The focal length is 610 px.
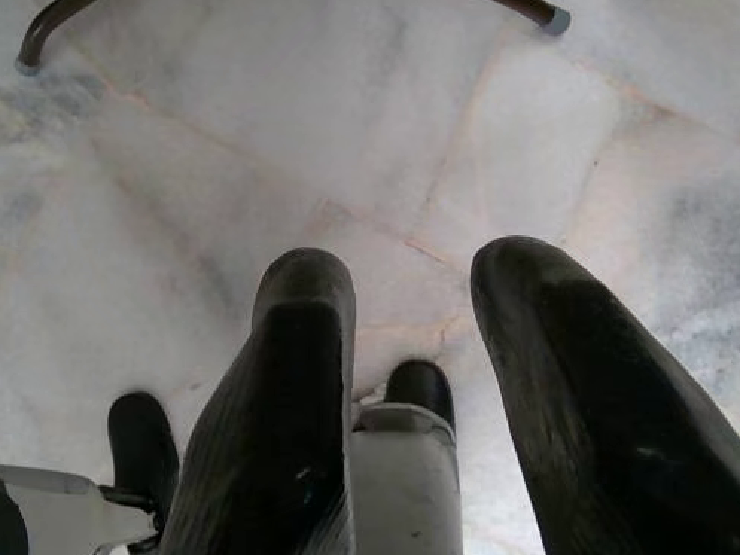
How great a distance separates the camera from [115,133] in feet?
2.290

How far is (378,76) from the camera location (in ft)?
2.193

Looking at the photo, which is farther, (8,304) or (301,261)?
(8,304)

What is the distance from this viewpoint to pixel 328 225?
0.663 m

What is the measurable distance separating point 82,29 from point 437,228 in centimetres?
49.5

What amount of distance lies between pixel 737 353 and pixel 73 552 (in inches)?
24.54

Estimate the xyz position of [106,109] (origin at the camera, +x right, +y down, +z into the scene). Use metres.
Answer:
(-0.314, -0.200, 0.702)

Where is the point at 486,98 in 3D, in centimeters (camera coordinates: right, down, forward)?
(12.6, -19.4, 65.5)

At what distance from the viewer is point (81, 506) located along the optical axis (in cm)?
44.1

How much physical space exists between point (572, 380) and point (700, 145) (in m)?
0.670

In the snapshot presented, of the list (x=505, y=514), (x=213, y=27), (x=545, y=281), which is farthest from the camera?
(x=213, y=27)

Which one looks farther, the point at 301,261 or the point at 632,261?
the point at 632,261

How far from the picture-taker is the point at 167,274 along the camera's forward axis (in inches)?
26.61

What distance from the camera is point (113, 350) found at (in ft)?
2.216

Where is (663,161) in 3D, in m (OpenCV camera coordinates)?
(0.306, -0.122, 0.635)

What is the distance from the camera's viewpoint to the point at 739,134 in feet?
2.072

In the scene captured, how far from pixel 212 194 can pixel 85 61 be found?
0.236 metres

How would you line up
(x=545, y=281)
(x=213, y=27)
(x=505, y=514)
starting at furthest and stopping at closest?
(x=213, y=27), (x=505, y=514), (x=545, y=281)

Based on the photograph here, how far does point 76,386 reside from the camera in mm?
678

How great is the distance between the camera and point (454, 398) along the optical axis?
635 millimetres

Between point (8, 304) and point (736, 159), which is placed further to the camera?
point (8, 304)

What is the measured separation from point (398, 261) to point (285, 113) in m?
0.212

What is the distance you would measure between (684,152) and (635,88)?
3.33 inches
